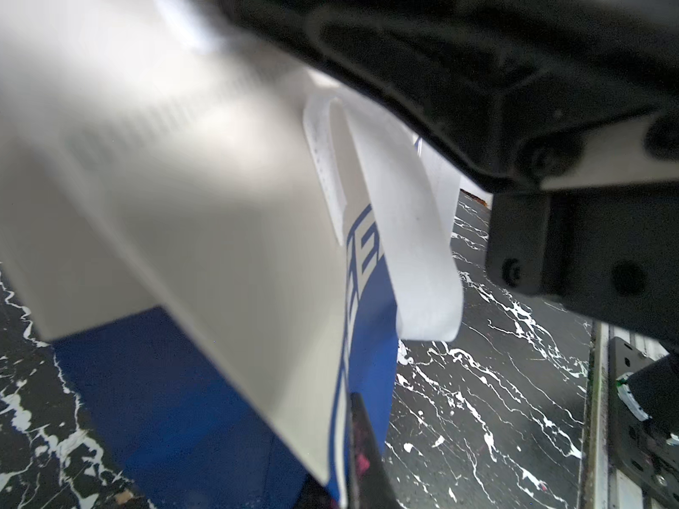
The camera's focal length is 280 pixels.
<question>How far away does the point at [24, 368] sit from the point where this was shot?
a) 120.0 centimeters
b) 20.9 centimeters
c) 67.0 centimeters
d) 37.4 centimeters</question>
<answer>b)</answer>
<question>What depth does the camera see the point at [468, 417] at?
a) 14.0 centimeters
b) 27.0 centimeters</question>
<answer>b)</answer>
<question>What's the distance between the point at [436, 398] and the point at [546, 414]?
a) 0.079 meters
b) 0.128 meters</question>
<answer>b)</answer>
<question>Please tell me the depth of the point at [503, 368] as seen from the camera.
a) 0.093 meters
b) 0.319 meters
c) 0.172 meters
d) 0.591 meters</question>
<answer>b)</answer>
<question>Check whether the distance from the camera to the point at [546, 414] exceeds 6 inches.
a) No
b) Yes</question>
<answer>b)</answer>
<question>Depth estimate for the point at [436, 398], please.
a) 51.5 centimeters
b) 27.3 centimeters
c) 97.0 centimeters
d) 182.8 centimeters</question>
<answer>b)</answer>
